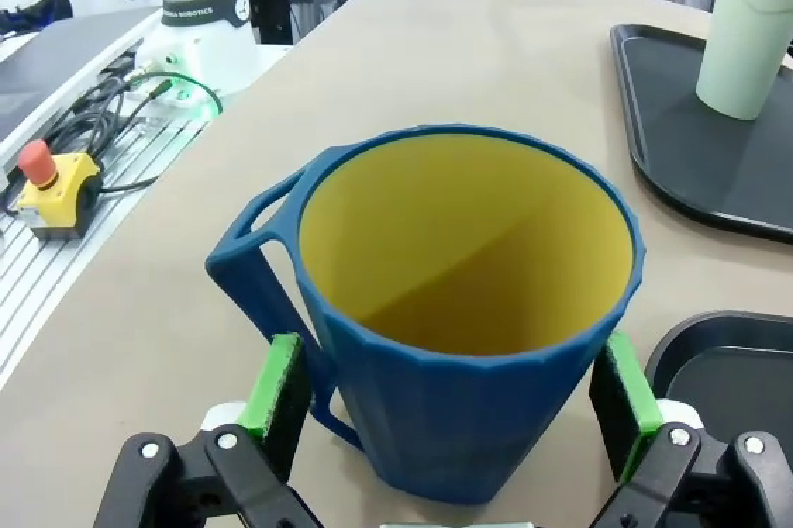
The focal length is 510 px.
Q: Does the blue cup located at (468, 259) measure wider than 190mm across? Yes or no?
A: no
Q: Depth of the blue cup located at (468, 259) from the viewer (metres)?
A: 0.166m
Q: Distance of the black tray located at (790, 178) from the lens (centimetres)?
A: 34.1cm
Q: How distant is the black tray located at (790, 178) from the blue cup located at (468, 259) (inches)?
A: 12.6in
